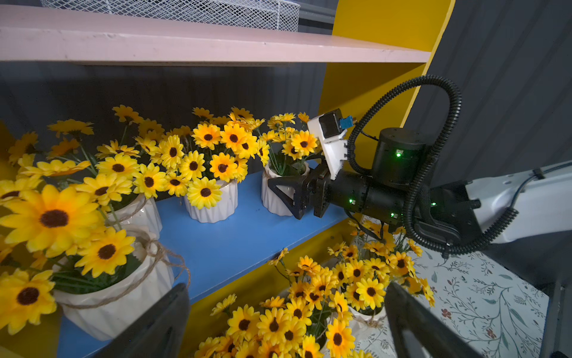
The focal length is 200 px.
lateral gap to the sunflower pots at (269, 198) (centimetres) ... left 3
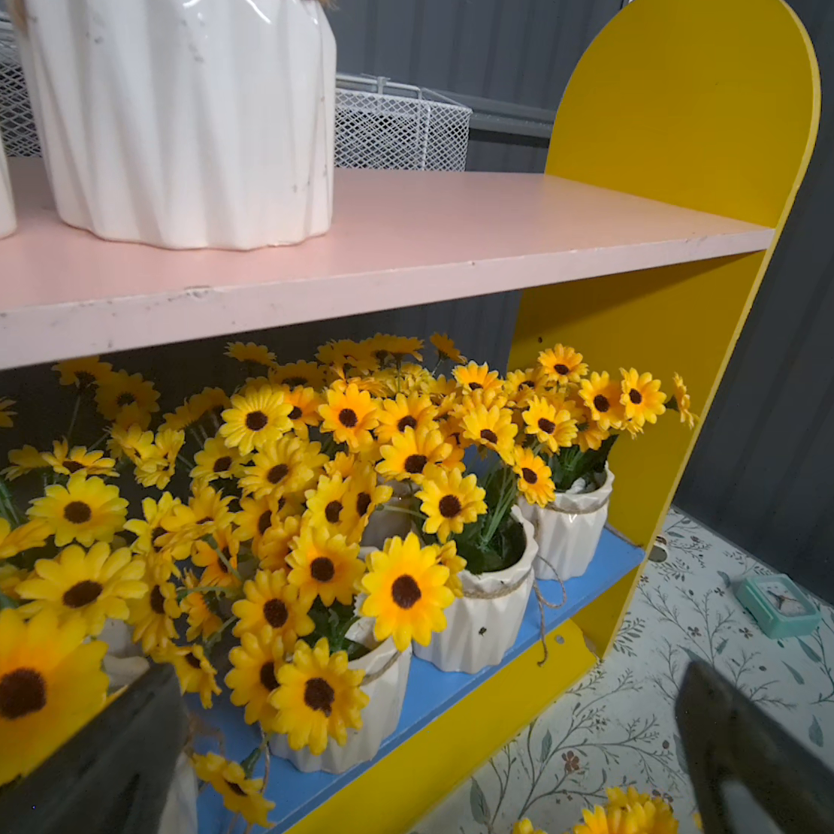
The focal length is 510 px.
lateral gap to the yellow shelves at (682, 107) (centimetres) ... right 18
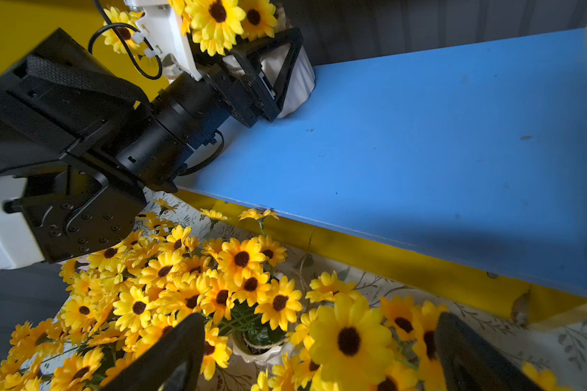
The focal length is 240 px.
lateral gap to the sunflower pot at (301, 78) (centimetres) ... left 3
